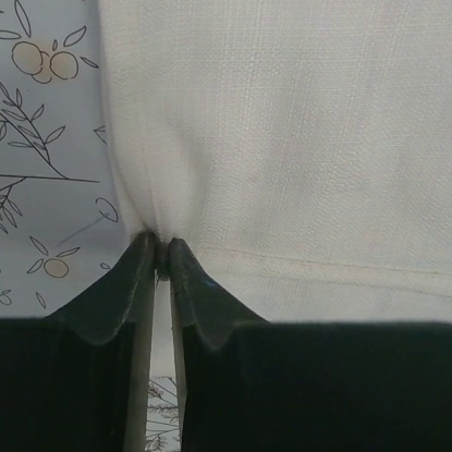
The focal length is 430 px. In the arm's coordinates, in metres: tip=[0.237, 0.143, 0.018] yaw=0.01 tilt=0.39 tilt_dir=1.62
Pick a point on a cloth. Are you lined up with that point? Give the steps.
Cloth: at (313, 86)
Going straight down, the gripper lands at: (162, 240)
Offset right in the image ~ 0.045 m
Offset up in the image ~ 0.055 m
Image right, in the arm's axes = (cos(yaw), sin(yaw)) = (cos(0.01), sin(0.01)) = (1.000, 0.010)
Image up, in the arm's axes = (-sin(yaw), cos(yaw)) = (-0.010, 1.000)
Move = offset right * image right + offset up * image up = 0.045 * (1.000, 0.010) + 0.055 * (-0.010, 1.000) = (0.044, 0.055) m
New position = tip + move = (0.237, 0.143) + (0.044, 0.055) = (0.281, 0.198) m
Distance to move = sqrt(0.044**2 + 0.055**2) = 0.070 m
Lined up (within 0.02 m)? 0.070 >= 0.02, so no
